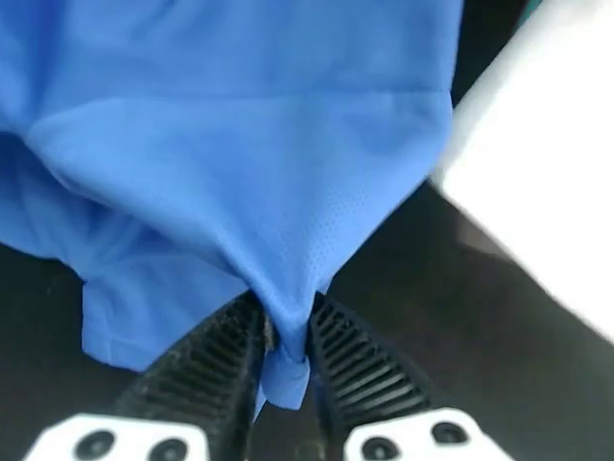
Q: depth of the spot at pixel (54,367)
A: About 25.6 centimeters from the camera.
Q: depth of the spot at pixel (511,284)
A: About 24.6 centimeters from the camera.
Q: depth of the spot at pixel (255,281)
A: About 11.9 centimeters from the camera.
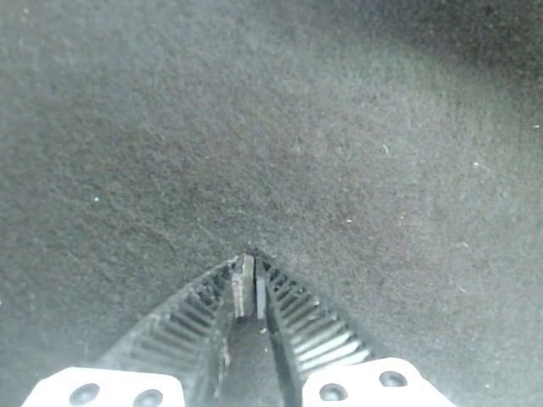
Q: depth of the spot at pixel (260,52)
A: About 11.7 centimeters from the camera.
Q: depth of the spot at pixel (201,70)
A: About 11.7 centimeters from the camera.
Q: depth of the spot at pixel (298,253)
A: About 12.8 centimeters from the camera.
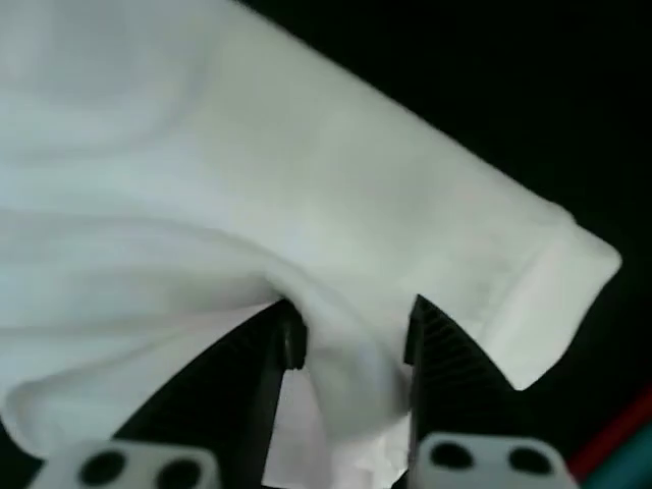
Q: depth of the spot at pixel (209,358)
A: About 11.2 centimeters from the camera.
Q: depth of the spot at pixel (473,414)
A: About 9.3 centimeters from the camera.
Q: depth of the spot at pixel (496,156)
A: About 14.0 centimeters from the camera.
